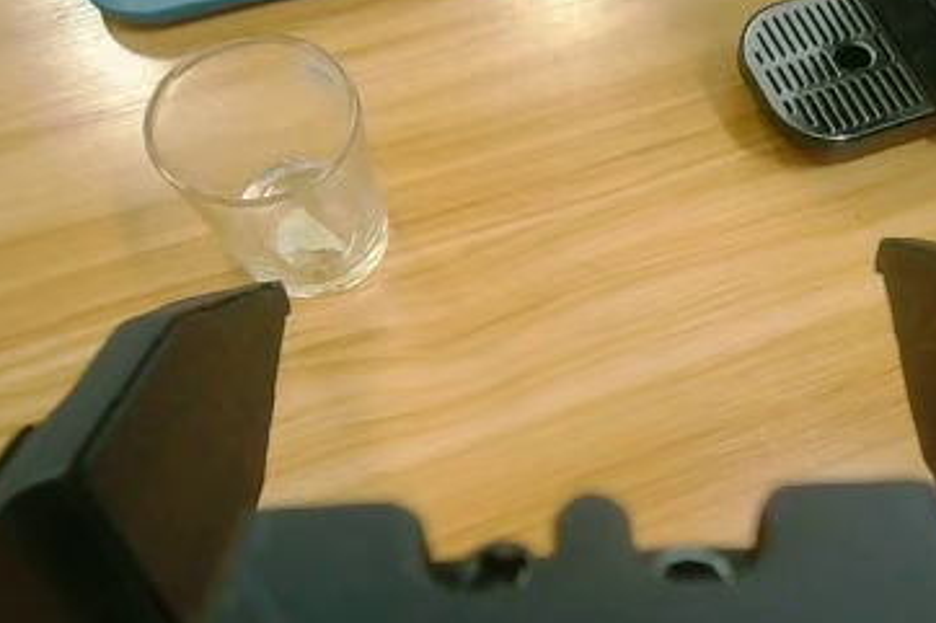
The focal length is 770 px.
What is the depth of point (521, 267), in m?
0.344
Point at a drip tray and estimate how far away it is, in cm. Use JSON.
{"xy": [831, 78], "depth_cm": 36.3}
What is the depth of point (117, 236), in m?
0.335
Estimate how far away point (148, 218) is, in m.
0.339
